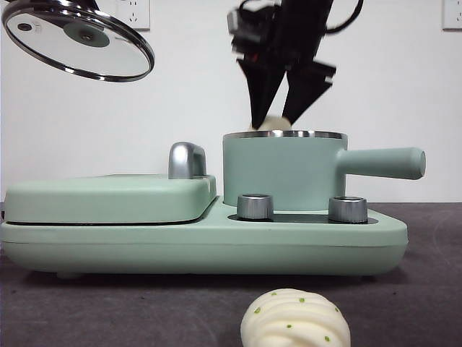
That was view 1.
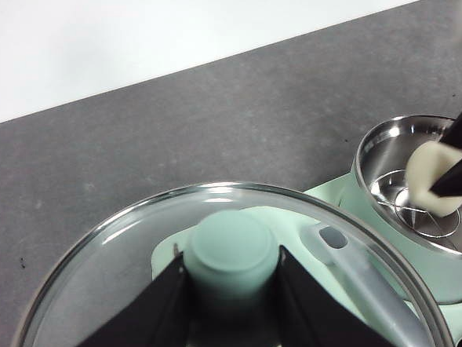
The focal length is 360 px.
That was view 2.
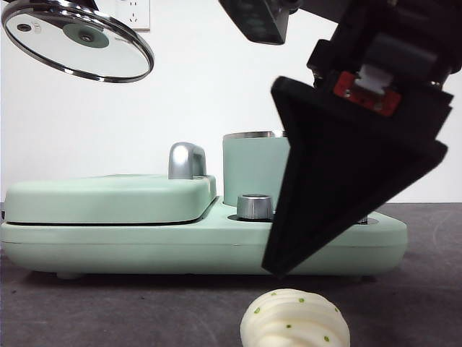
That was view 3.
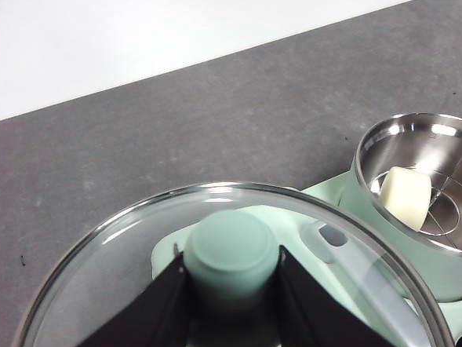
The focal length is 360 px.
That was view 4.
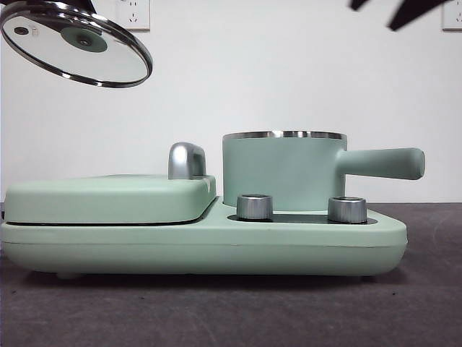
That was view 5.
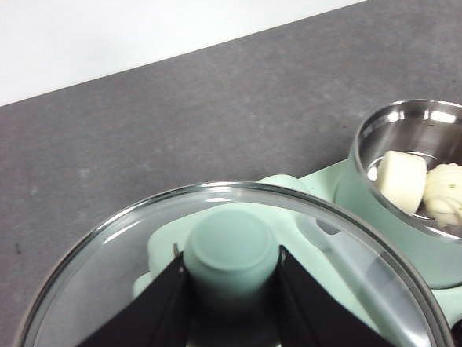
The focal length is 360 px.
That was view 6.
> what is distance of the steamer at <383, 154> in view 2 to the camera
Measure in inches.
The steamer at <383, 154> in view 2 sits about 13.6 inches away.
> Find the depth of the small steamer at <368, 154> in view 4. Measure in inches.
About 13.2 inches from the camera.
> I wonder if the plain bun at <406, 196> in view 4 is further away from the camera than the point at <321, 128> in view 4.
no
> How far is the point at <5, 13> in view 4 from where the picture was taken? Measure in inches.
18.4 inches or so.
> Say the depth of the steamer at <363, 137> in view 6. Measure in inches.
That's 12.9 inches.
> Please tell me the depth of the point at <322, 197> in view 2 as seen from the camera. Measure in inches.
I'd say 16.9 inches.
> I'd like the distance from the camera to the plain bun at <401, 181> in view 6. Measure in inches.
12.8 inches.
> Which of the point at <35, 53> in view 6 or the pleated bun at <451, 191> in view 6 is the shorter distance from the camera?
The pleated bun at <451, 191> in view 6 is nearer the lens.
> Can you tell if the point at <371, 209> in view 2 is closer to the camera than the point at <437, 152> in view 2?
no
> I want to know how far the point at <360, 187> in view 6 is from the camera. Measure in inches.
Close to 12.2 inches.
